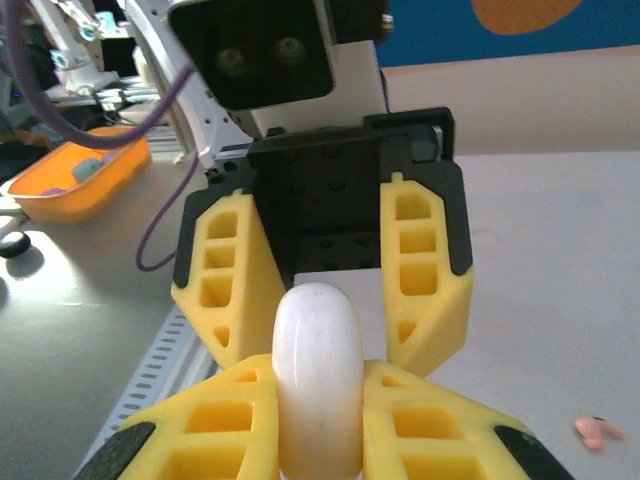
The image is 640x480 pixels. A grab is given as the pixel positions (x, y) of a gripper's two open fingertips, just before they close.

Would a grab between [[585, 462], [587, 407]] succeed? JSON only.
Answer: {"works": true}

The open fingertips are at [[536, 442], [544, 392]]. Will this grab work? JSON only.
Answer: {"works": false, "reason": "misses"}

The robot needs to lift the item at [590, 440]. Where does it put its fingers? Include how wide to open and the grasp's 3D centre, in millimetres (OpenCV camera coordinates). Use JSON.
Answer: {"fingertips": [[578, 402], [609, 475]], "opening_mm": 53, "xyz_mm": [210, 150, 297]}

